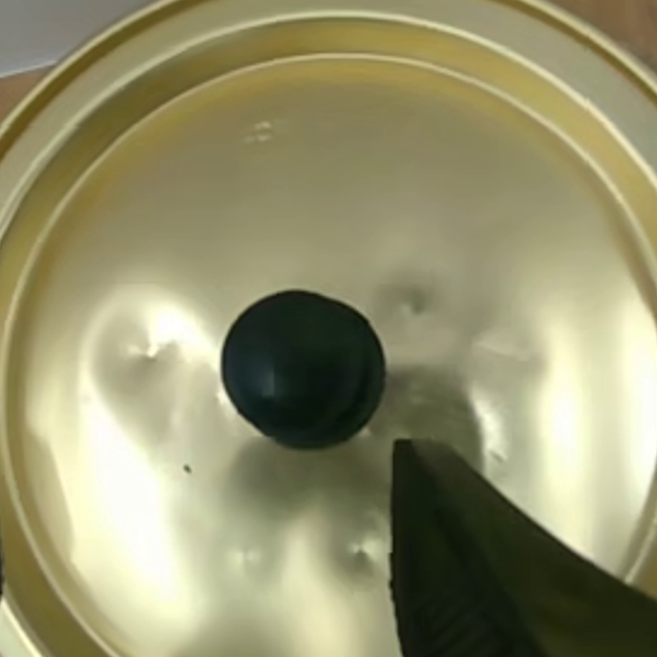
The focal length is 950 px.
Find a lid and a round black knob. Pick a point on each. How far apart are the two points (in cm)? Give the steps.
Lid: at (338, 207), depth ≈ 19.0 cm
Round black knob: at (301, 352), depth ≈ 15.6 cm
Gap across the image ≈ 2.6 cm
Depth gap = 19.0 - 15.6 = 3.4 cm
Straight-line distance = sqrt(gap across the image^2 + depth gap^2) = sqrt(2.6^2 + 3.4^2) = 4.3 cm
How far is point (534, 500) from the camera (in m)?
0.174
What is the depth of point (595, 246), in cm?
18.1
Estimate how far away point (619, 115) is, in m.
0.180
